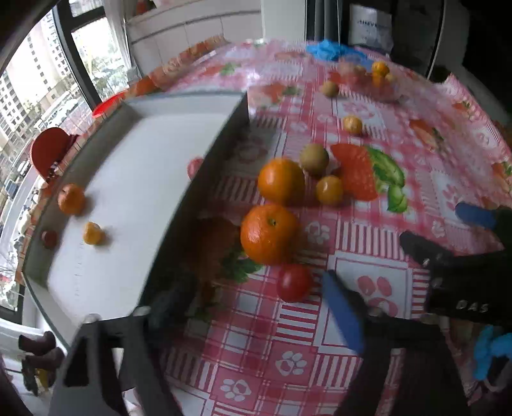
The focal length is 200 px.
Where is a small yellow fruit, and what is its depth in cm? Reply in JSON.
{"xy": [329, 189], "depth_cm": 14.0}
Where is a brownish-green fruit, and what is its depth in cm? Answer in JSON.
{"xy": [314, 158], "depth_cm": 15.1}
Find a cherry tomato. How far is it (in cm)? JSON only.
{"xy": [293, 282], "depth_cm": 11.0}
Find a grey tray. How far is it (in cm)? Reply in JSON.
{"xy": [208, 179], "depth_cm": 15.7}
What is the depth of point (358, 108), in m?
0.223
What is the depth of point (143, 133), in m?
0.217
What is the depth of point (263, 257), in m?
0.116
